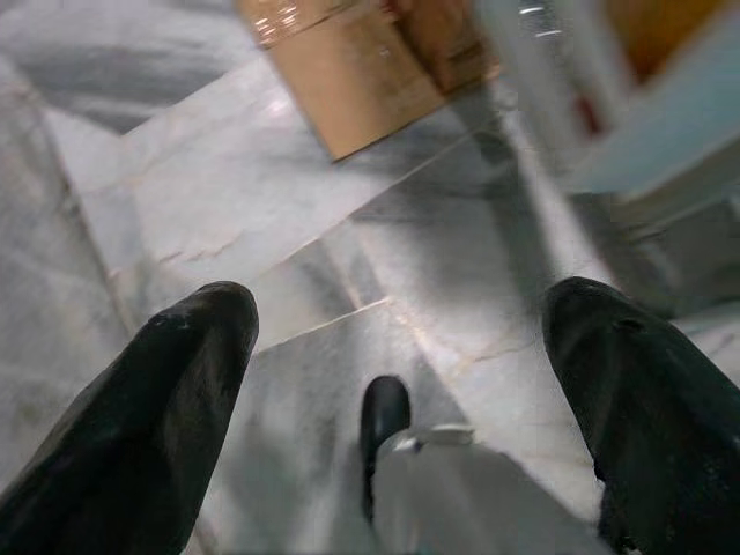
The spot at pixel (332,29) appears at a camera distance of 78.6 cm.
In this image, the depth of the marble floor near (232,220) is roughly 71.5 cm.
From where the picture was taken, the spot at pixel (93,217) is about 72.0 cm away.
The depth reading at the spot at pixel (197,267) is 69.9 cm.
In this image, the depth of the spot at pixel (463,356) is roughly 66.1 cm.
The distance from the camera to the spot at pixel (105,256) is 70.4 cm.
